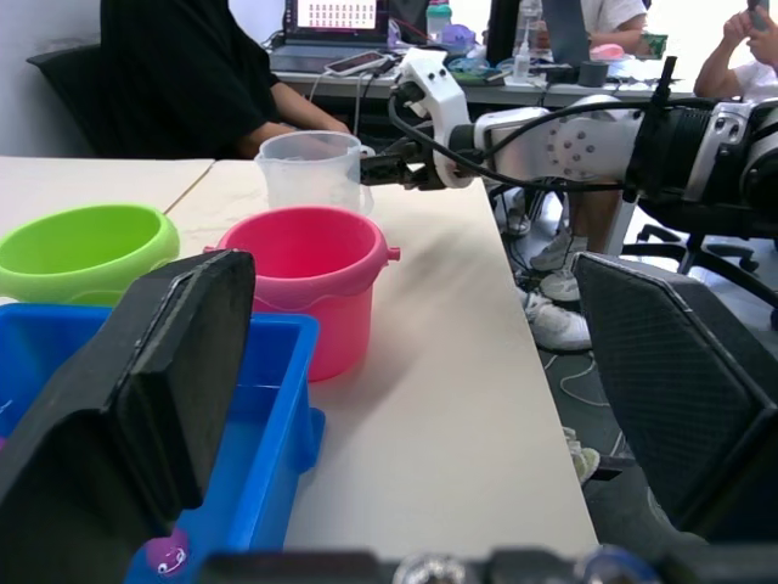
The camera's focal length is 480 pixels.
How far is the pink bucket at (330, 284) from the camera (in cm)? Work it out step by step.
Real size: about 11.1 cm
Edges: (272, 211), (369, 333)
Size in pixels = sqrt((369 - 272)^2 + (333 - 211)^2) = 156 px
Distance from the camera = focal length * real size / size in pixels = 480 * 11.1 / 156 = 34.2 cm
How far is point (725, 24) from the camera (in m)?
1.13
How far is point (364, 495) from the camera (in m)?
0.26
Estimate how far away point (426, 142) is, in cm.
40.6
